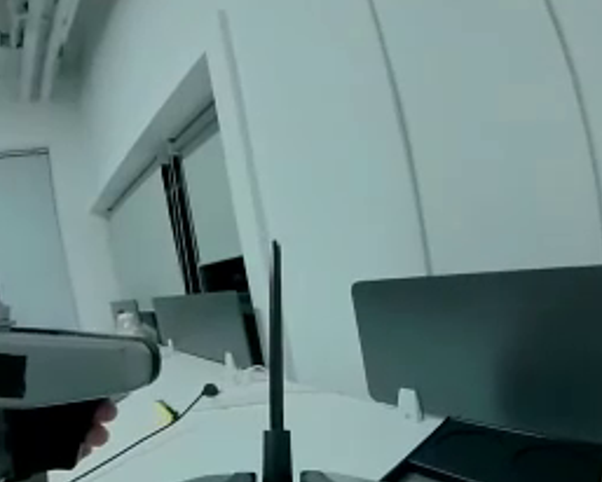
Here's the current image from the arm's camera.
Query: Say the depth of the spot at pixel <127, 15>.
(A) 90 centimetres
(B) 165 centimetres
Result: (B) 165 centimetres
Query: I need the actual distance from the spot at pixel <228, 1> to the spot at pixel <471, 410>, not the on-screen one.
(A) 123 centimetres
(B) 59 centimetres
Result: (A) 123 centimetres
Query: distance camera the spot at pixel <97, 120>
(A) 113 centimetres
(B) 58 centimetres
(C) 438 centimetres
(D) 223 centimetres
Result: (D) 223 centimetres
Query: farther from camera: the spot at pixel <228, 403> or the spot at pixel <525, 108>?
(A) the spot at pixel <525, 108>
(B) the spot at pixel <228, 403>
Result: (B) the spot at pixel <228, 403>
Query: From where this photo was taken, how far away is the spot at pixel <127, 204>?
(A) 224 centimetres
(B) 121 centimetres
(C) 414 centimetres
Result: (A) 224 centimetres
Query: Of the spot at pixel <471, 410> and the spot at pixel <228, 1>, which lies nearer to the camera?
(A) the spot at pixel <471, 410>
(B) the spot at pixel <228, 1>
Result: (A) the spot at pixel <471, 410>
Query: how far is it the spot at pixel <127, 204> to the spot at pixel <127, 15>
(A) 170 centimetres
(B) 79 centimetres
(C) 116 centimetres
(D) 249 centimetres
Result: (C) 116 centimetres
